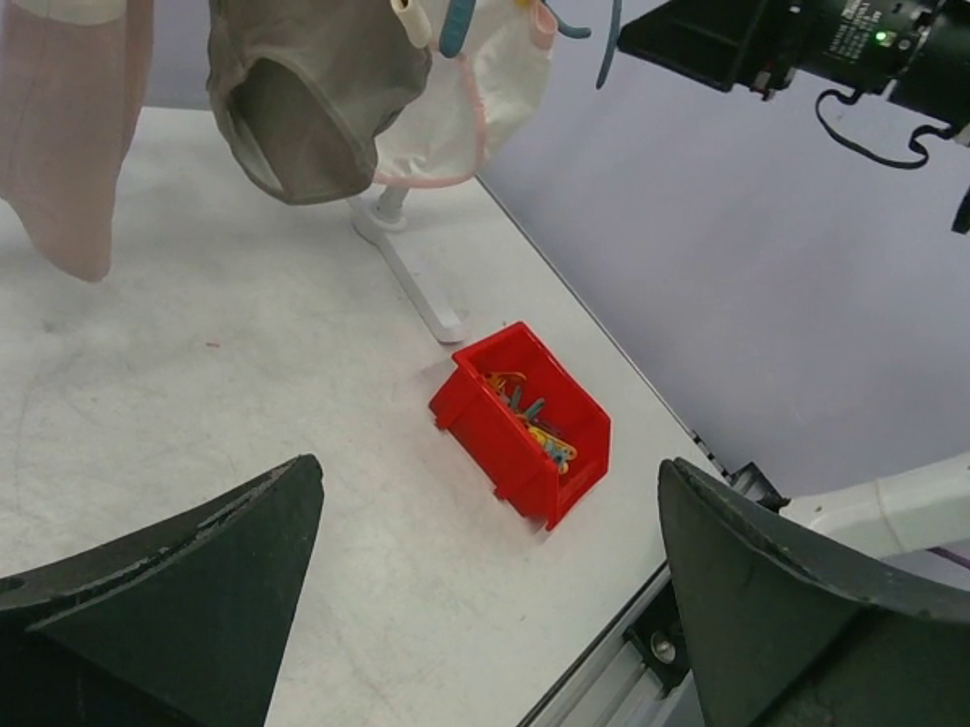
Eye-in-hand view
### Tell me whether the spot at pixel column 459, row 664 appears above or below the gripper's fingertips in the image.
below

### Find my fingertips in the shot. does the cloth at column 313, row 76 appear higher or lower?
higher

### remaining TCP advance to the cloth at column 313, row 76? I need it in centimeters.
32.3 cm

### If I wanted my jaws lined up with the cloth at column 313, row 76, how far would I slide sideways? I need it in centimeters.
left 12.6 cm

